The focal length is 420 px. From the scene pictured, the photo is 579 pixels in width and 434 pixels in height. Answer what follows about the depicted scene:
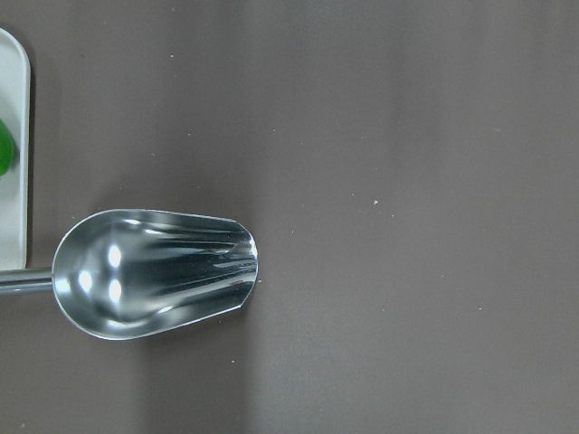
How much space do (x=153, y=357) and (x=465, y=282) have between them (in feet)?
0.87

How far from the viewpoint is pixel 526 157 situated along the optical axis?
1.072 ft

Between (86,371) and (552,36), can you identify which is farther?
(86,371)

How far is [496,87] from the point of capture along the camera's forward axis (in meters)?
0.33

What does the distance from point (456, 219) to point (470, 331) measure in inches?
3.61

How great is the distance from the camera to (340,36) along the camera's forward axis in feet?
1.08

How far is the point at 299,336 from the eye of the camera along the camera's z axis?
1.129 ft

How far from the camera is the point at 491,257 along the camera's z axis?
1.092 feet

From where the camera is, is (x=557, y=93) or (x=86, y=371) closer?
(x=557, y=93)

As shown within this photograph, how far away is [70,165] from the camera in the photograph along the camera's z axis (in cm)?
34.6

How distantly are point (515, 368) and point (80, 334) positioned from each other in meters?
0.36

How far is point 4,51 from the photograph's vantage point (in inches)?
13.36

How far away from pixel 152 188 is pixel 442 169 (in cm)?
23.4

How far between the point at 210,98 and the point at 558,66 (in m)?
0.27

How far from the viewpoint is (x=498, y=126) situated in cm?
32.6

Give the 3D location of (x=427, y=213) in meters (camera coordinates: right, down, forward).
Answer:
(0.109, -0.001, 0.333)

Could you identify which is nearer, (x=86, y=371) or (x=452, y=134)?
(x=452, y=134)

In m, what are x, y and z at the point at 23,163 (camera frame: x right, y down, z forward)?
(-0.215, -0.042, 0.337)

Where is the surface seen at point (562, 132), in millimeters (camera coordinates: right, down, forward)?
(211, -65, 324)

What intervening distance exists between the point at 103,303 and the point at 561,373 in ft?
1.20

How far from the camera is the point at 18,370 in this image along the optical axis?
0.36 m
